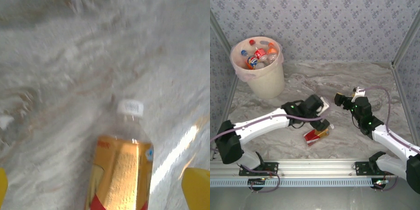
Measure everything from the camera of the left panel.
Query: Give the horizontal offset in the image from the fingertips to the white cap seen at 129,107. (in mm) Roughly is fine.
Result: Right 41 millimeters
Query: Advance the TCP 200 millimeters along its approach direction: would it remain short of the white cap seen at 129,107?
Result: No
